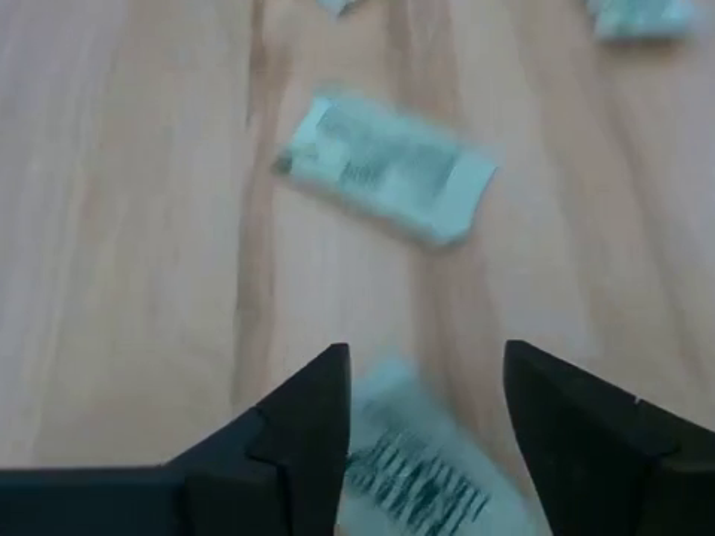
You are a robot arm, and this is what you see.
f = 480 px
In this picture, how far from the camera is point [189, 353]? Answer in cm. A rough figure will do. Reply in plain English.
The estimated depth of point [189, 353] from the camera is 13 cm.
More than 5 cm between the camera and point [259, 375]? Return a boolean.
True
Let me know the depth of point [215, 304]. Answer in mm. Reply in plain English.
The estimated depth of point [215, 304] from the camera is 132 mm.
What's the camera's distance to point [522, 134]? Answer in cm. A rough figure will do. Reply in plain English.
Along the camera's viewing axis, point [522, 134] is 15 cm out.
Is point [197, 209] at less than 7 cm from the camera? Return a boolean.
False
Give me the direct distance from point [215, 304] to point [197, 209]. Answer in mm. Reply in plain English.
Point [215, 304] and point [197, 209] are 31 mm apart.
